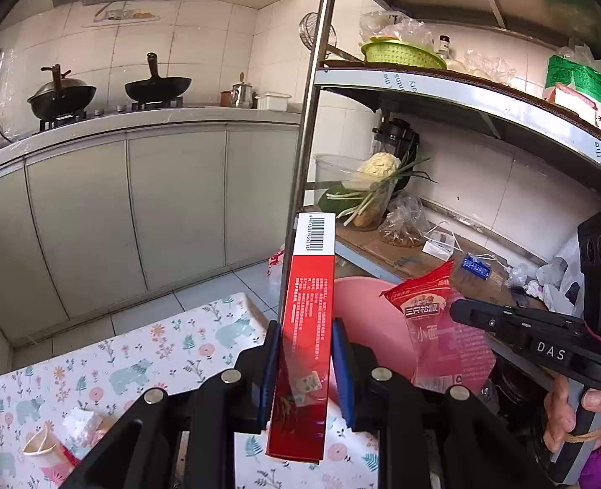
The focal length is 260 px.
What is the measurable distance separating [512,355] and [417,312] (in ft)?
1.157

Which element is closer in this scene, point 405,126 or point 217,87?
point 405,126

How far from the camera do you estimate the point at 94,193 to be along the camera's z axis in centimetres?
65.5

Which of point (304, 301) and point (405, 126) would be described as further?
point (405, 126)

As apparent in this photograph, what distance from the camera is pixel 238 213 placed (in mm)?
1125

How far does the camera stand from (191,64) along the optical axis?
1.098 m

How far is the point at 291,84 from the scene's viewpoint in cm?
112.0

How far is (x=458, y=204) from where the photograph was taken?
70.8cm

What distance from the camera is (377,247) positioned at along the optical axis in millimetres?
559

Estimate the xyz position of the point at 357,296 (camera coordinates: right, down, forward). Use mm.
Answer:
(101, 92, 448)

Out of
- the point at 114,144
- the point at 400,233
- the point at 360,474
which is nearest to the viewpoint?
the point at 360,474

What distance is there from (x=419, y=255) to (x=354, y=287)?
0.209 meters

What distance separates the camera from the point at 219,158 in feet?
3.108

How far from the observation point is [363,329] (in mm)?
476

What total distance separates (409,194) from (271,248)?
0.865 metres

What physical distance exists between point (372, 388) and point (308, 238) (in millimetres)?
92

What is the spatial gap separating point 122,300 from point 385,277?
1.002 metres

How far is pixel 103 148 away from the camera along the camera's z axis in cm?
61.9

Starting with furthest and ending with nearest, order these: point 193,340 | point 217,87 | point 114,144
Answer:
point 217,87 > point 114,144 > point 193,340

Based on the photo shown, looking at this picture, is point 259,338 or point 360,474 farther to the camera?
point 259,338

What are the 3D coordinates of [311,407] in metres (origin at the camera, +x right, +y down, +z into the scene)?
(0.004, 0.067, 0.092)

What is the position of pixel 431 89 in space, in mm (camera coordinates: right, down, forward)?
(226, -279, 352)

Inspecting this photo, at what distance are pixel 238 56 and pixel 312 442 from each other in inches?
68.77
